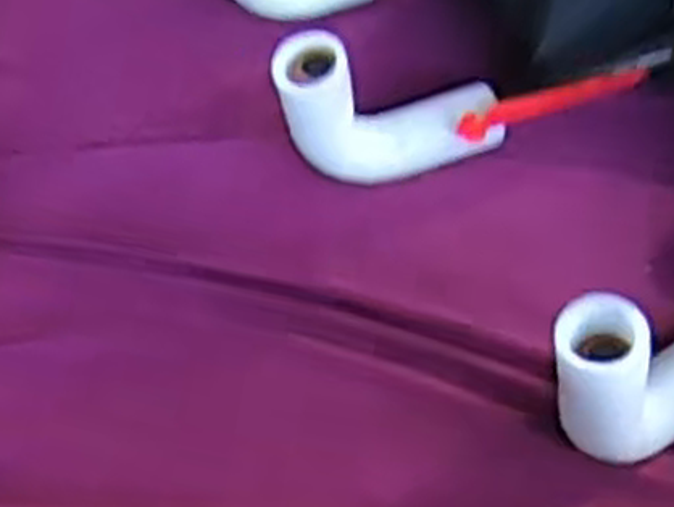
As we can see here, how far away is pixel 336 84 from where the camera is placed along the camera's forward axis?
2.680ft

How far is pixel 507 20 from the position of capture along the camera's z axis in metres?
0.962

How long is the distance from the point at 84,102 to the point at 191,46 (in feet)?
0.341

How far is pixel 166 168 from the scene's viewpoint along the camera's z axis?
933 millimetres

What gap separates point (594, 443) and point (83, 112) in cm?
50.9

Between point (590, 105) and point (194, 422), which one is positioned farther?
point (590, 105)

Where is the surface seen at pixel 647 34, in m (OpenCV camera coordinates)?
(0.236, -0.167, 0.940)

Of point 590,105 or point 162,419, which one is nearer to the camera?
point 162,419

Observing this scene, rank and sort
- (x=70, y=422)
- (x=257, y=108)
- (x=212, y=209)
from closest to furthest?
(x=70, y=422)
(x=212, y=209)
(x=257, y=108)

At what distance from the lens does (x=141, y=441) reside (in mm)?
852

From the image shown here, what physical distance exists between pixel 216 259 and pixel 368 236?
0.121 meters

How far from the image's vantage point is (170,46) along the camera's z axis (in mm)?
1019

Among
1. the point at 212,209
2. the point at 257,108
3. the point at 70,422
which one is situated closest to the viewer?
the point at 70,422

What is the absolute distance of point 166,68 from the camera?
1.019 m

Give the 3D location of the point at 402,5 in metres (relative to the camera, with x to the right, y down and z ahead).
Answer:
(0.054, -0.206, 1.011)

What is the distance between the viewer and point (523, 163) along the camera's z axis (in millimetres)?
975

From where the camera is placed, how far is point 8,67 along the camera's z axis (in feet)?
3.186

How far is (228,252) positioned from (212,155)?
7.8 cm

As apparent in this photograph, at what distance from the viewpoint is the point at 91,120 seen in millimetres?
1002

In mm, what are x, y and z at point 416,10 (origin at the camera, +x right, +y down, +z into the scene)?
(66, -203, 1014)

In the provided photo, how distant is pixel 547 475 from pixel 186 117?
43.4cm

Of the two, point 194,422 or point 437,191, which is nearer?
point 194,422

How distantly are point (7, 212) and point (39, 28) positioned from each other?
0.562 feet
